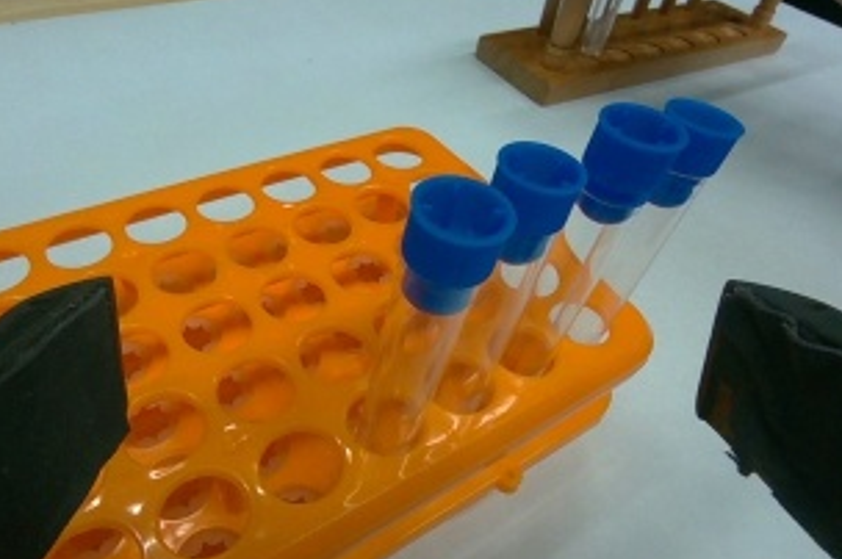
In this image, the depth of the orange rack is roughly 125 millimeters.
The real-world length of the blue screw cap at (638,142) comes to approximately 22 millimeters.
The real-world width of the blue screw cap at (638,142) is close to 14 millimeters.
The estimated depth of the blue-capped test tube at (463,220) from the camera is 96 millimeters.
